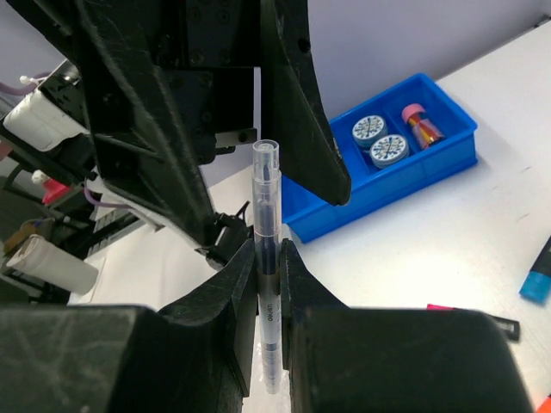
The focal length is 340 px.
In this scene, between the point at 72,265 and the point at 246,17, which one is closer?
the point at 246,17

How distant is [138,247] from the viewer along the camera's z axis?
35.38 inches

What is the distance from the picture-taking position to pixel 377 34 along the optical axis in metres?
0.686

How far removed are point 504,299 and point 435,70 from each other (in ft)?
1.790

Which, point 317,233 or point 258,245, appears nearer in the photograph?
point 258,245

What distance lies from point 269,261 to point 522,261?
1.534ft

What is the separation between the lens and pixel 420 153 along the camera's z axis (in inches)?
20.60

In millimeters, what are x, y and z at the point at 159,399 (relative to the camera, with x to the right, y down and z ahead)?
(-13, 21, 35)

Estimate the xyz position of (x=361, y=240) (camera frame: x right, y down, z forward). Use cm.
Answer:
(13.5, 6.3, 58.5)

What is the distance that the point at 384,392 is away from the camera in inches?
1.15

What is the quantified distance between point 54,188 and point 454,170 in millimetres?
1417

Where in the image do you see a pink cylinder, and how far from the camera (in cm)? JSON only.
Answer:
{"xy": [419, 125], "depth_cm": 60.9}

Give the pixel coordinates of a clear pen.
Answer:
(266, 215)

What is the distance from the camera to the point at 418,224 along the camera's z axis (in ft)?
1.806

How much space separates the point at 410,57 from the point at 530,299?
21.41 inches

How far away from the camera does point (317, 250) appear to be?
618 millimetres

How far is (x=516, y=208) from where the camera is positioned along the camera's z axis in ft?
1.606

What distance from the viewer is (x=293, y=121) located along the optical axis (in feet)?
0.533

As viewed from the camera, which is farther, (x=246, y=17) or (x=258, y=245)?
(x=246, y=17)
